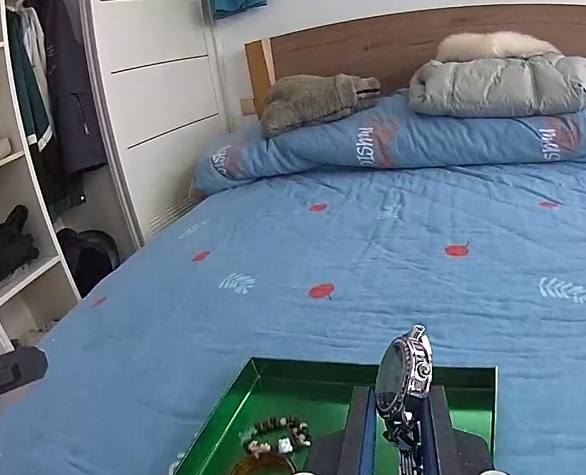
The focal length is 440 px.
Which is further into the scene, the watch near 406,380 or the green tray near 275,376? green tray
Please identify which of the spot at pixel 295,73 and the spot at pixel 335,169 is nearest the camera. spot at pixel 335,169
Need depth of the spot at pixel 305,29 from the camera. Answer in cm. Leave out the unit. 173.3
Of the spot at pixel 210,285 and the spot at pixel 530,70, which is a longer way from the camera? spot at pixel 530,70
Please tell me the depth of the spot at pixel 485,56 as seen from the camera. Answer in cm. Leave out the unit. 117.8
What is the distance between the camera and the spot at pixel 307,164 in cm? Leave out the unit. 140.8
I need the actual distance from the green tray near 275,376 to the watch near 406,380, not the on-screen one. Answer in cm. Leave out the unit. 44.2
